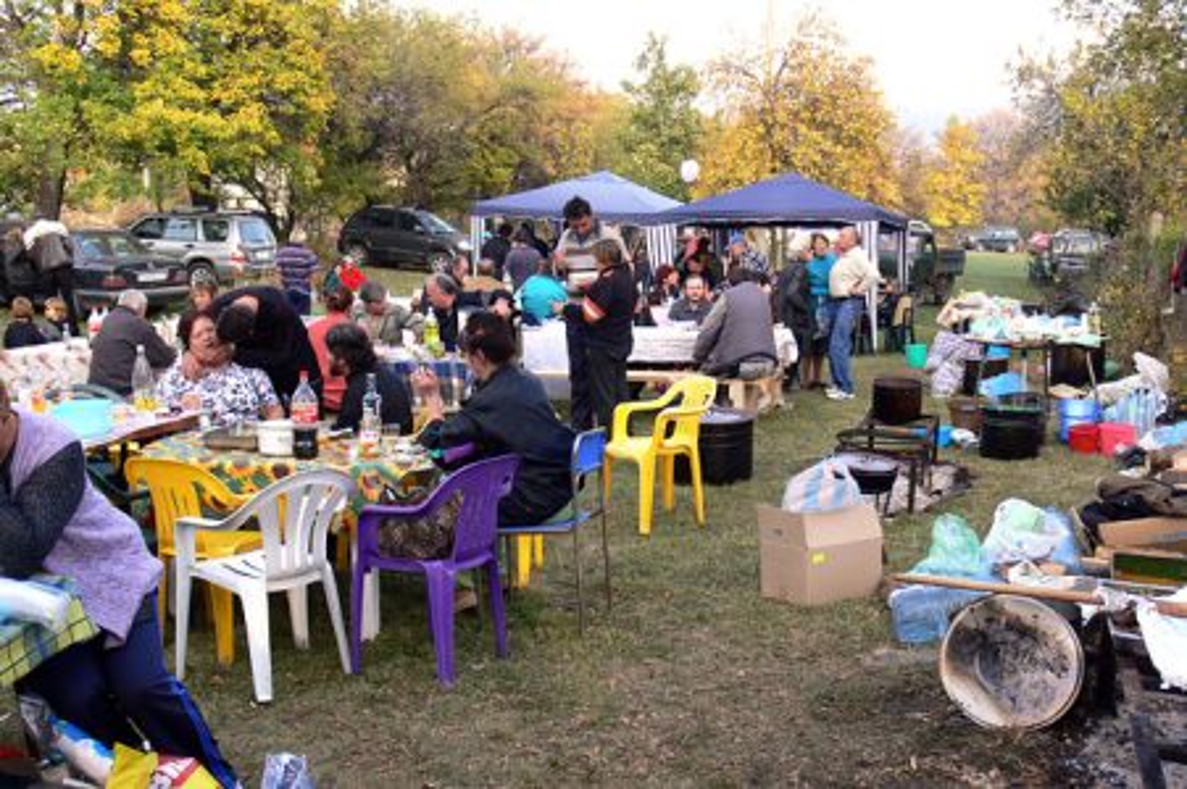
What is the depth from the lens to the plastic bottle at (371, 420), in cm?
526.6
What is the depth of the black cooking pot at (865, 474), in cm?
669.5
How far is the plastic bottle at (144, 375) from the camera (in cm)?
645.9
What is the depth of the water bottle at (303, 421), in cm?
491.0
